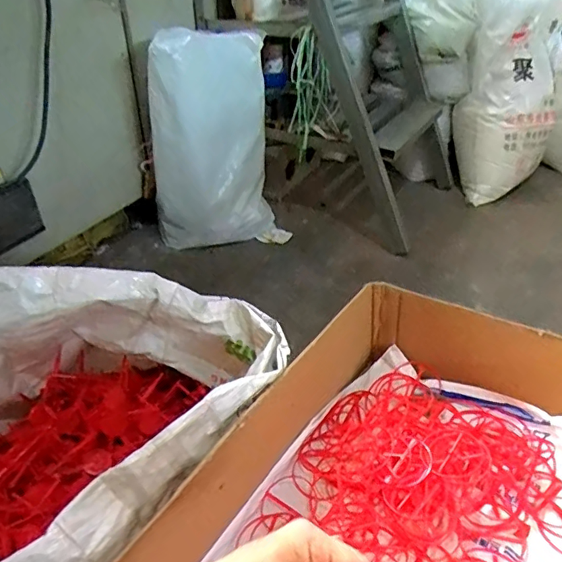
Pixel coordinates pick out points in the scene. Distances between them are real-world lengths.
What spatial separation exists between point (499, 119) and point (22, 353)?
5.034ft

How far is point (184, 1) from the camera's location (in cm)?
138.5

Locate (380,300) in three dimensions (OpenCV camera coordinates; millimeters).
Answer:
(179, 35, 882)

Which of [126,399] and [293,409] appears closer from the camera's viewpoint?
[293,409]

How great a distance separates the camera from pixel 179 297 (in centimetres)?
79.5

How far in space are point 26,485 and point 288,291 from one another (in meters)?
0.779

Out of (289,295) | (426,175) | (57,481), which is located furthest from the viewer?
(426,175)

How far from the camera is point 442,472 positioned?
701 mm

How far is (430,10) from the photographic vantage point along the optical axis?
61.85 inches

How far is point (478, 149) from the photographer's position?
1.662 m

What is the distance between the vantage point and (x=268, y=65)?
171.5 cm

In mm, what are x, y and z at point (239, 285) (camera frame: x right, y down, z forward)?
(-115, 14, 1344)

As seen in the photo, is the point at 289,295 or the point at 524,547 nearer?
the point at 524,547

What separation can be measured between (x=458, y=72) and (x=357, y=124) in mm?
559

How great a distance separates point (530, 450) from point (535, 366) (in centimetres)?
13.5

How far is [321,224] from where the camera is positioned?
158.3cm

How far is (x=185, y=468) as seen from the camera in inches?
24.24

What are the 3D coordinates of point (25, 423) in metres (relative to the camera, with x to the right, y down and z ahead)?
(-0.448, 0.249, 0.854)

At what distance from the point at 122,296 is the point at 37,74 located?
0.671 meters

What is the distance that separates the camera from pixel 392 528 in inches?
27.01

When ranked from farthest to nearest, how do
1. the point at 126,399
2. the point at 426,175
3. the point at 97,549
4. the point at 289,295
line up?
the point at 426,175
the point at 289,295
the point at 126,399
the point at 97,549

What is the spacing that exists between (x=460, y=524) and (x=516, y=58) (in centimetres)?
144.7

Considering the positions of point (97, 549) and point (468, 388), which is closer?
point (97, 549)
